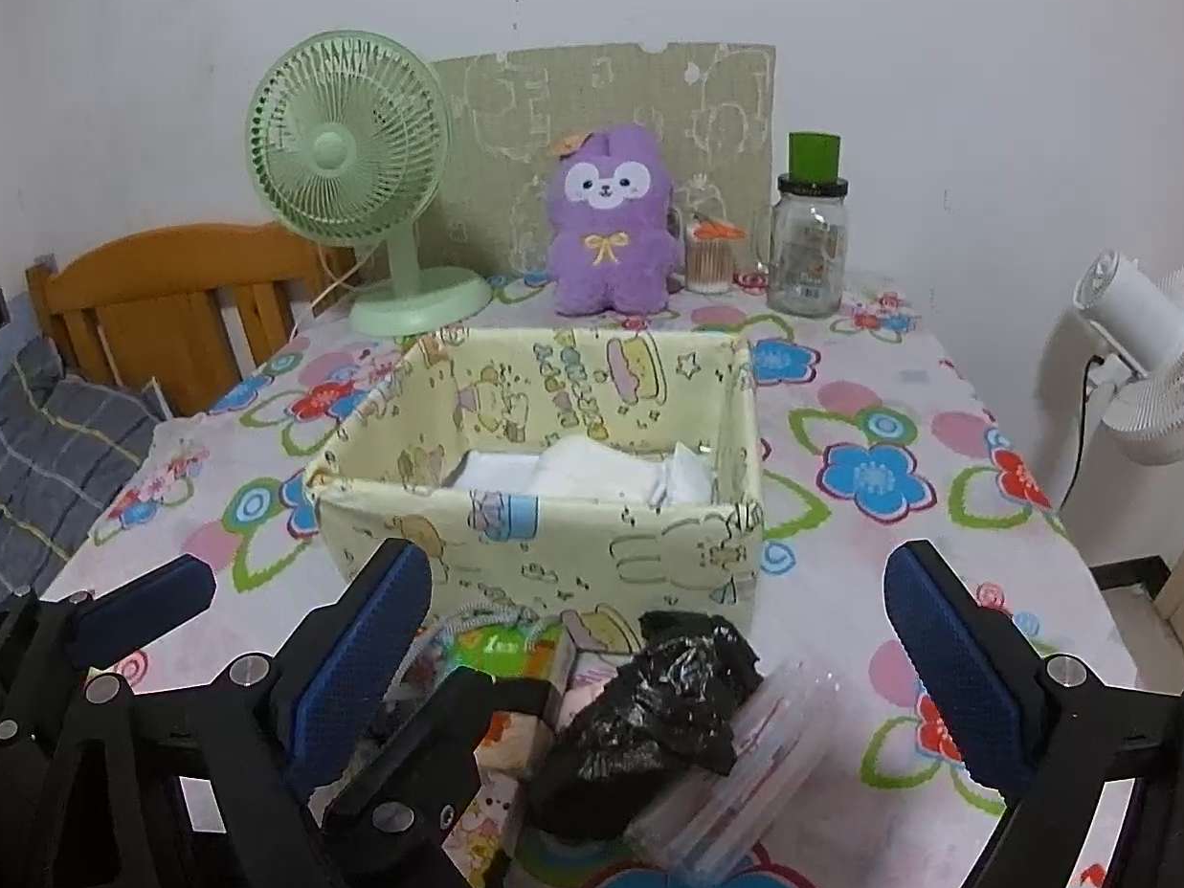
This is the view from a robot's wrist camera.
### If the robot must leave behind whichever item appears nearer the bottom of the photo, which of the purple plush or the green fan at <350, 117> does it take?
the green fan

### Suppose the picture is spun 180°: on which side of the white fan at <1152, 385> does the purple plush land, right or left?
right

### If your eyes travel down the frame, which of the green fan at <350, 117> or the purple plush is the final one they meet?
the purple plush

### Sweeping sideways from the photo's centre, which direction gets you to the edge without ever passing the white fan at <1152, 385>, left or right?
left

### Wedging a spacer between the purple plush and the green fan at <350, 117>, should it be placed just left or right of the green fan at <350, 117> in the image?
right

